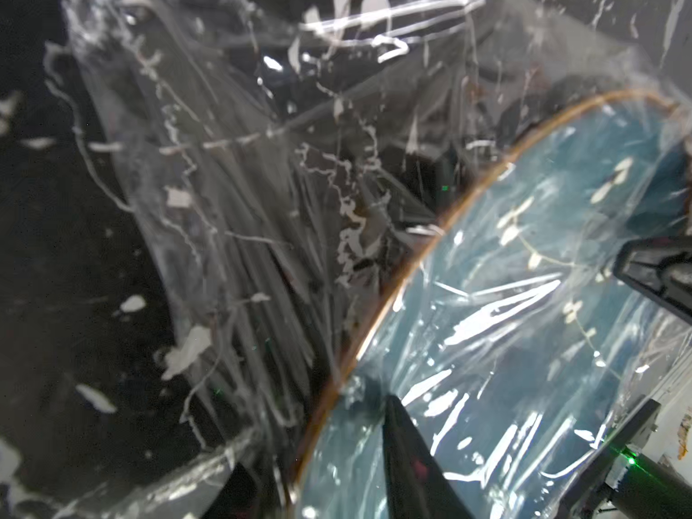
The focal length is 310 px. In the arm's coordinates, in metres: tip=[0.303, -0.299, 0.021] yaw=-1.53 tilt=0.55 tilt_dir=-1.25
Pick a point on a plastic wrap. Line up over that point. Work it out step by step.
Plastic wrap: at (428, 147)
Going straight down, the gripper lands at: (331, 402)
Gap right in the image ≈ 0.035 m
Gap up in the image ≈ 0.074 m
Image right, in the arm's axes = (cos(yaw), sin(yaw)) = (cos(-1.53), sin(-1.53)) = (0.041, -0.999)
Image up, in the arm's axes = (-sin(yaw), cos(yaw)) = (0.999, 0.041)
Move = gap right · image right + gap up · image up = 0.035 · (0.041, -0.999) + 0.074 · (0.999, 0.041) = (0.075, -0.032) m
New position = tip + move = (0.303, -0.299) + (0.075, -0.032) = (0.378, -0.331) m
Length of the move = √(0.075² + (-0.032)²) = 0.082 m
Lined up before moving (within 0.02 m)? 0.082 ≥ 0.02, so no
